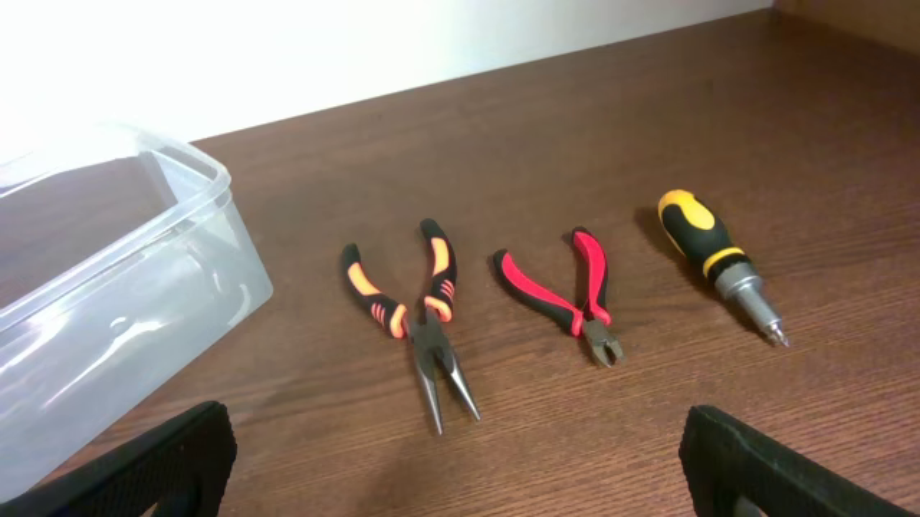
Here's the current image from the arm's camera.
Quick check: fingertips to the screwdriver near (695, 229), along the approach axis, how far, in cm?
Approx. 19.6 centimetres.

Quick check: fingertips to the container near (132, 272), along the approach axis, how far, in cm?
Approx. 14.0 centimetres.

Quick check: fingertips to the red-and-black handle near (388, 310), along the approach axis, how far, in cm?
Approx. 17.3 centimetres.

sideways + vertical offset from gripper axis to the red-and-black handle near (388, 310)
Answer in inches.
The gripper should go 1.7 inches left and 3.0 inches down.

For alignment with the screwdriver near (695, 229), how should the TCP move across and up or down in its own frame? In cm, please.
The in-plane displacement from the gripper axis to the screwdriver near (695, 229) amounts to 14.6 centimetres right and 3.1 centimetres down.

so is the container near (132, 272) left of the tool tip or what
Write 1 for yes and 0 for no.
1

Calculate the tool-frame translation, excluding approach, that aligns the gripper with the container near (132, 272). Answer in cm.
To center the container near (132, 272) on the tool axis, the gripper moves 16.7 centimetres left and 3.4 centimetres down.

